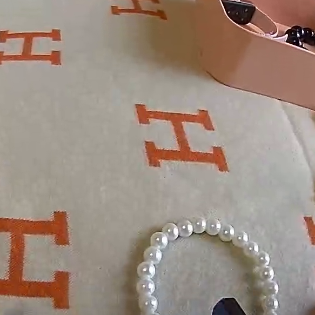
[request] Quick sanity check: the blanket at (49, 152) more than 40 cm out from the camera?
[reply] no
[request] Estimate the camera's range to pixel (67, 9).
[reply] 24.6 cm
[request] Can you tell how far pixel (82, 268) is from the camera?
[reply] 13.2 cm
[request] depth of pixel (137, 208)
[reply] 15.5 cm
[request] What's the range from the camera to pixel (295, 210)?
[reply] 17.7 cm
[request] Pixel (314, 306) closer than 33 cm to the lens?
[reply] yes
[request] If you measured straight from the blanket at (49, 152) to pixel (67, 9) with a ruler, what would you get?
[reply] 14.6 cm
